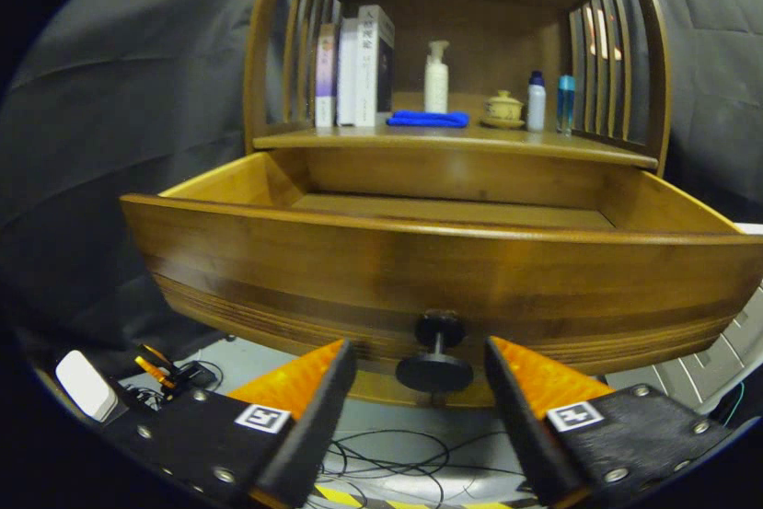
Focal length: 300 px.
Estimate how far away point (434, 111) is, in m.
0.529
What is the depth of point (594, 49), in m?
0.424
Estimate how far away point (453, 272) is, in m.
0.138
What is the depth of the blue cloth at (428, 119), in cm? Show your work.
True size ~ 14.1 cm
Edges: (387, 118), (468, 120)
Size in pixels = sqrt((468 - 387)**2 + (120 - 118)**2) = 81 px
Depth = focal length * true size / size in pixels = 300 * 14.1 / 81 = 52.2 cm
